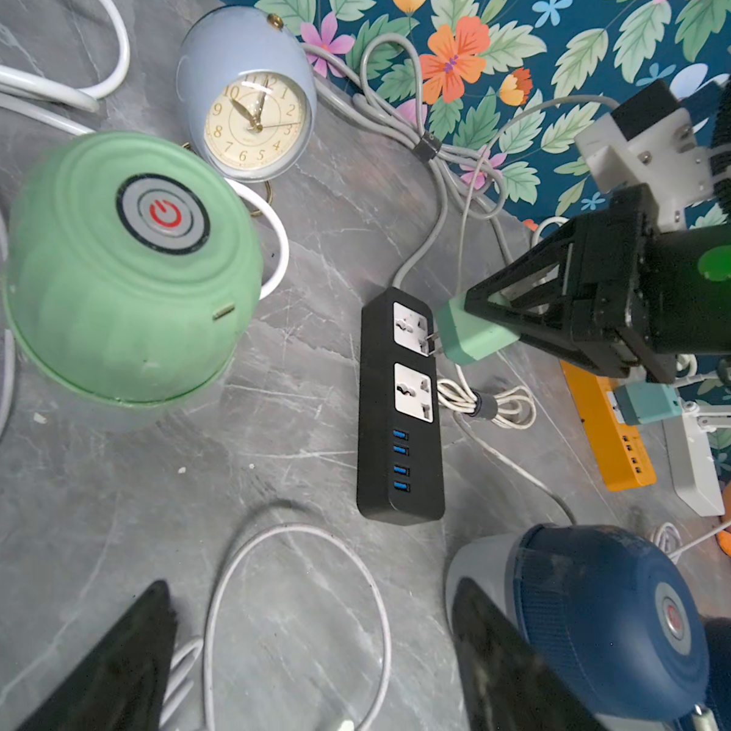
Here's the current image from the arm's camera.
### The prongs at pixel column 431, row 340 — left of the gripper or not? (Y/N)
N

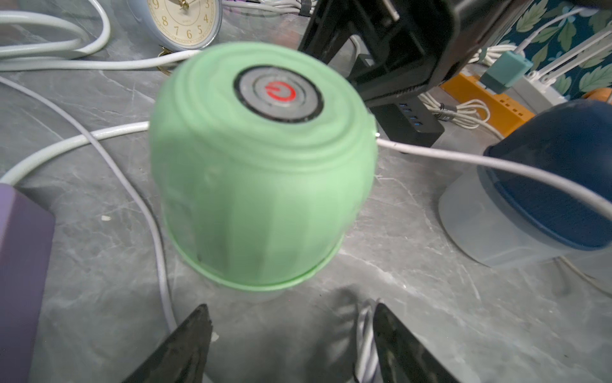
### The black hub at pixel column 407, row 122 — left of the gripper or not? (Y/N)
N

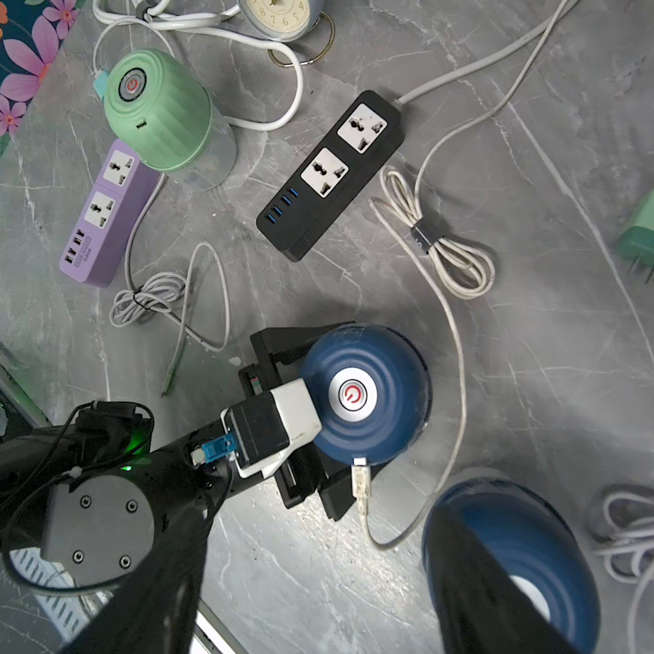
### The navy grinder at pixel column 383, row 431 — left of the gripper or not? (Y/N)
N

